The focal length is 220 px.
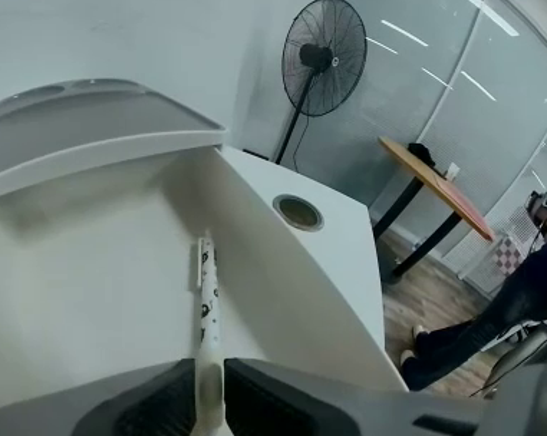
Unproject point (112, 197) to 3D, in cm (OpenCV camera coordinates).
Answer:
(-12.6, -2.2, 14.4)

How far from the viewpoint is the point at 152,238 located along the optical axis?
0.480ft

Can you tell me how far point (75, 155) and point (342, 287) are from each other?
0.241m

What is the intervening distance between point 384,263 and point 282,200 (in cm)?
173.8

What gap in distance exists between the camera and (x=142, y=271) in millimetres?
124

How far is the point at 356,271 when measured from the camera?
0.241 meters

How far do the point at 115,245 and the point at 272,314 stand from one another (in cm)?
12.3

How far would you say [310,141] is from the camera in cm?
209.1

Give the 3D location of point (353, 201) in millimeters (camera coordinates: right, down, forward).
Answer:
(134, -29, 374)

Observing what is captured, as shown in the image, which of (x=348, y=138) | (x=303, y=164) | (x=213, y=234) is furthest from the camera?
(x=303, y=164)

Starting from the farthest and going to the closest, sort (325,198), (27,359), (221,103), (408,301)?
(408,301), (221,103), (325,198), (27,359)

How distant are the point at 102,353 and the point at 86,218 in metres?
0.106

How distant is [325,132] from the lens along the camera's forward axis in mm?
2027

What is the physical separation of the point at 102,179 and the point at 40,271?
8.1 centimetres

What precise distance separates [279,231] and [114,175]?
12.9cm

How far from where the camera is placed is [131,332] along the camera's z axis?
94mm

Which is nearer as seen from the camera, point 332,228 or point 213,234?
point 213,234

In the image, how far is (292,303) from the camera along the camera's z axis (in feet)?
0.449

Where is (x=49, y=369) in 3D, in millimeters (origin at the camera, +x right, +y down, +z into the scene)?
(-114, 78, 56)

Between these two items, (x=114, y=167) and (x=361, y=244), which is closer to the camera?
(x=114, y=167)

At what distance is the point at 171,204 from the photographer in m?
0.178

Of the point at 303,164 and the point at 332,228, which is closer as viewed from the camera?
the point at 332,228

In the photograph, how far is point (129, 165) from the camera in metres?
0.142
